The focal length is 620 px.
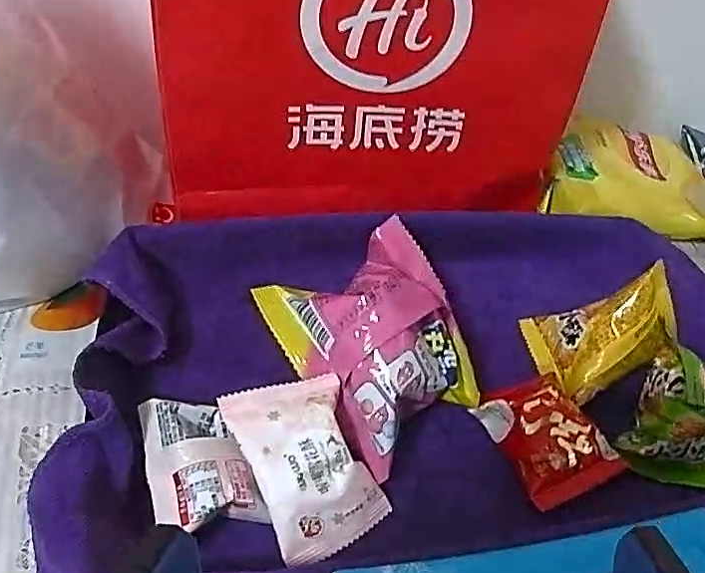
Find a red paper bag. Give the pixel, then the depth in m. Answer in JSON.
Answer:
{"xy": [389, 18], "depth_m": 0.284}

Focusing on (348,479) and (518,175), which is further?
(518,175)

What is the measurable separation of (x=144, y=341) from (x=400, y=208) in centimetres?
16.8

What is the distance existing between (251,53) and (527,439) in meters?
0.230

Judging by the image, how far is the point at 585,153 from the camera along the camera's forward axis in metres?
0.411

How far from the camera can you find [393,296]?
0.866 feet

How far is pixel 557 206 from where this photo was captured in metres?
0.396

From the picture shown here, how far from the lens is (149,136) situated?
40.7 cm

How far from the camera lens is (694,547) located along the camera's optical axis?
0.193 meters

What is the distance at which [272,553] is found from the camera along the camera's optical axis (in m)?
0.237

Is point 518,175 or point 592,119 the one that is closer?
point 518,175

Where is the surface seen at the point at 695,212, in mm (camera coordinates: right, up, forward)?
(260, 64, 417)

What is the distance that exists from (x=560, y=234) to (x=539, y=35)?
0.134 meters

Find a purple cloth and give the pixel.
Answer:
(239, 287)

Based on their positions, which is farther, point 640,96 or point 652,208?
point 640,96

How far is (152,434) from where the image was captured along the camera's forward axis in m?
0.254

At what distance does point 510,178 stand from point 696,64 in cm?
27.8

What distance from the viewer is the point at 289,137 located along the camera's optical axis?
0.328 meters

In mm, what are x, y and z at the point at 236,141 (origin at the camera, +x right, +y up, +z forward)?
(-63, 80, 325)
